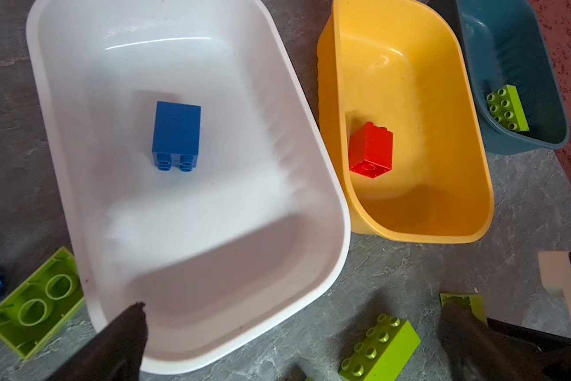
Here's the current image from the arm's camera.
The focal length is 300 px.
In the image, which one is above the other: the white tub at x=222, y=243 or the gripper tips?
the white tub at x=222, y=243
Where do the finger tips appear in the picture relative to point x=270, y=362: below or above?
above
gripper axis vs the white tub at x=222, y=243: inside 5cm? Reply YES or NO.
NO
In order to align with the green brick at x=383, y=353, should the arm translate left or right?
right
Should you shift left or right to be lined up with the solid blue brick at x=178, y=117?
left
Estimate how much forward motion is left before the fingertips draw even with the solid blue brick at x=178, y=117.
15.1cm
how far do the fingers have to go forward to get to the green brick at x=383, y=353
7.7cm
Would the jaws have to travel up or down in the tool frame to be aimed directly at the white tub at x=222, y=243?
down
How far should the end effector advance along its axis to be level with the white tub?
12.1cm
